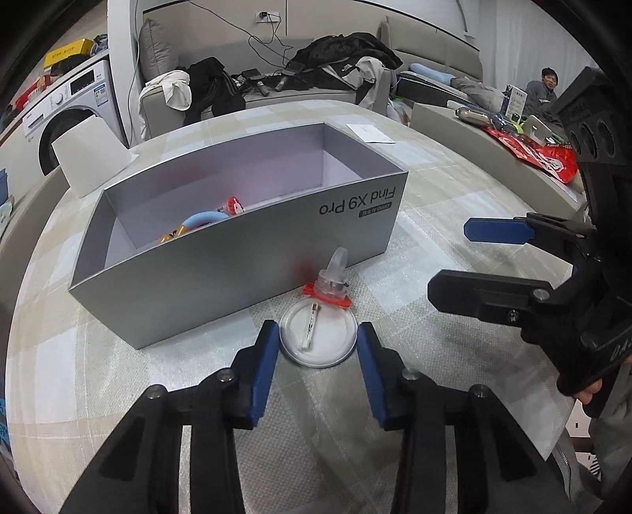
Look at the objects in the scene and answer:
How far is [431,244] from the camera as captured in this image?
6.89 inches

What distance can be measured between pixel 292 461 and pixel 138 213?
0.190 meters

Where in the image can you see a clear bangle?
(318,335)

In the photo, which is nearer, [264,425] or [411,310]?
[264,425]

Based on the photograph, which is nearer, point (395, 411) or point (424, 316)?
point (395, 411)

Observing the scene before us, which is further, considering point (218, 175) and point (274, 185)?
point (274, 185)

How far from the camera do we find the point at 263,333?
107mm

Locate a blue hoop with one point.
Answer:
(200, 220)

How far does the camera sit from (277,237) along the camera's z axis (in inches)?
4.26

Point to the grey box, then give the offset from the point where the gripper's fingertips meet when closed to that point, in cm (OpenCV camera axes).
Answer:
[221,273], offset (-4.4, -3.3, -2.4)

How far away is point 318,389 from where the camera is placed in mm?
109

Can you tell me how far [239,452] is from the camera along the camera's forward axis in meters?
0.086

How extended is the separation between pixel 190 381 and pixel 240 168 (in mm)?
150

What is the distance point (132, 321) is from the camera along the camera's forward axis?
0.097 metres

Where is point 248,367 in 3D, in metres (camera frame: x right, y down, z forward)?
(-0.025, 0.036, 0.083)

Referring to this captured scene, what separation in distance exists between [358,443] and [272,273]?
3.76 inches

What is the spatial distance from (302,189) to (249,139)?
7.0 centimetres

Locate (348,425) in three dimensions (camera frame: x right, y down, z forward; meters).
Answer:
(0.015, 0.073, 0.097)

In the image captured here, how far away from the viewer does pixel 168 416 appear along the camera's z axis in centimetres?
6.1

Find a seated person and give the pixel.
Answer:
(546, 89)

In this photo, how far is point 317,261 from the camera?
136 mm
